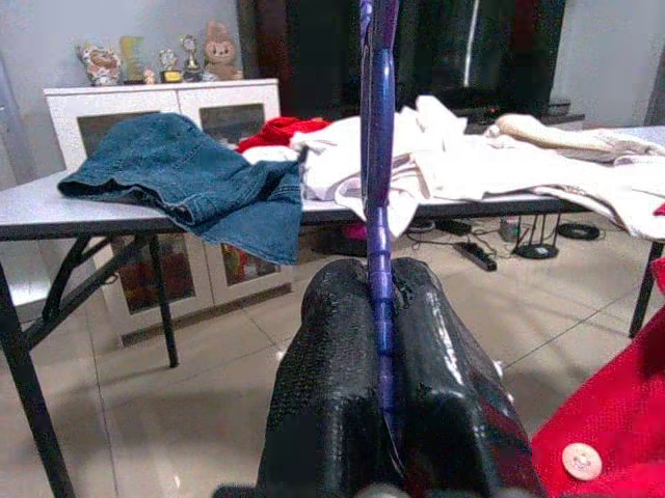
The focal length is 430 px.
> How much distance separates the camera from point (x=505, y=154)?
Approx. 67.8cm.
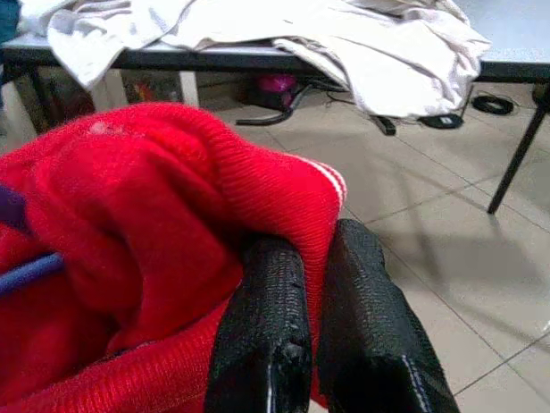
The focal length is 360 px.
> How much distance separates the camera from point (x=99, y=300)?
Approx. 9.3cm.
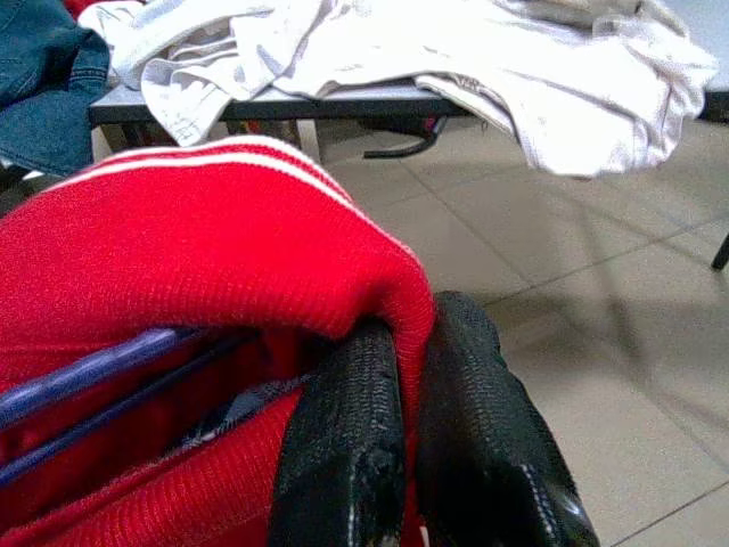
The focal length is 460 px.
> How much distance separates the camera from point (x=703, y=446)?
Approx. 83.4cm.
